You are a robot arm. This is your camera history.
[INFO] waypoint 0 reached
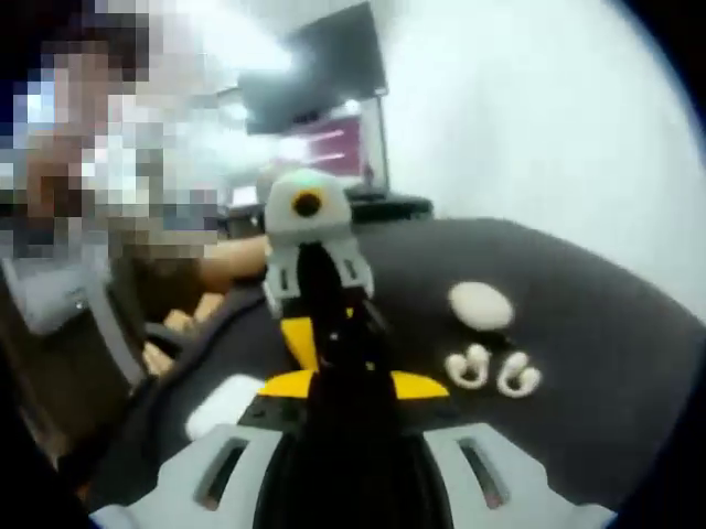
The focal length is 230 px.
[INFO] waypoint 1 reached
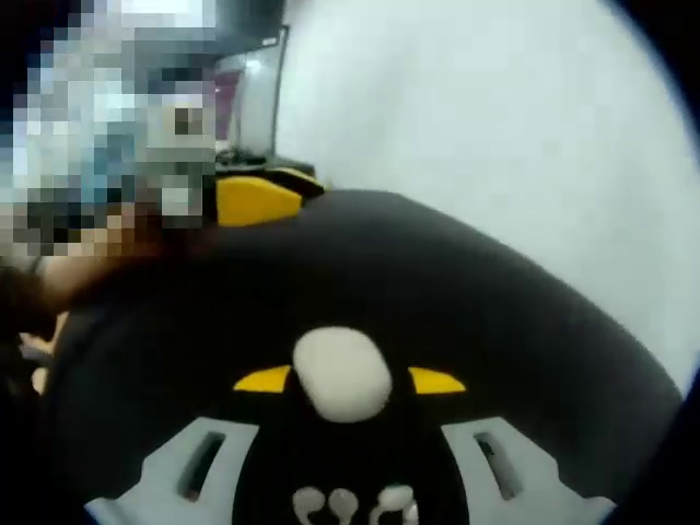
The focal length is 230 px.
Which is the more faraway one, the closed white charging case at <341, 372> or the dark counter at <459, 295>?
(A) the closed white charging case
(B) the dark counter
B
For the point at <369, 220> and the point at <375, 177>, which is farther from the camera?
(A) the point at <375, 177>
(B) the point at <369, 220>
A
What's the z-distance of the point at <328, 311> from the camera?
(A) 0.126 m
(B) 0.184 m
B
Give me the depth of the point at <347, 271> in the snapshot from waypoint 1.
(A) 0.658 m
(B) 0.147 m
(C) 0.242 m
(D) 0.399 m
C
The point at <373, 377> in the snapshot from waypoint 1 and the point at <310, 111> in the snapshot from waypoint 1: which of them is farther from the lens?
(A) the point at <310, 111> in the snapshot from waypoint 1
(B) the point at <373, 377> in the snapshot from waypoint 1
A
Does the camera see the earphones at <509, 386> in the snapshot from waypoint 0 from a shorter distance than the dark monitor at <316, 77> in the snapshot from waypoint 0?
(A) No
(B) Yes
B
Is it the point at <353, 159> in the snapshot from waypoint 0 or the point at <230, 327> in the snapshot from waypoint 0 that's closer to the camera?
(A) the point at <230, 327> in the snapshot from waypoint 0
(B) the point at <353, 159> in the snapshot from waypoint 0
A
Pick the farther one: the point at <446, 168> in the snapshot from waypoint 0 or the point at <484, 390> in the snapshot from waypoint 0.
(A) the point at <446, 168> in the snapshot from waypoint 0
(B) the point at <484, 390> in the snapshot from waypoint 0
A
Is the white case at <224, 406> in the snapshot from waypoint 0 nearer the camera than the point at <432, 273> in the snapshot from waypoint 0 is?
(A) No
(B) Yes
B
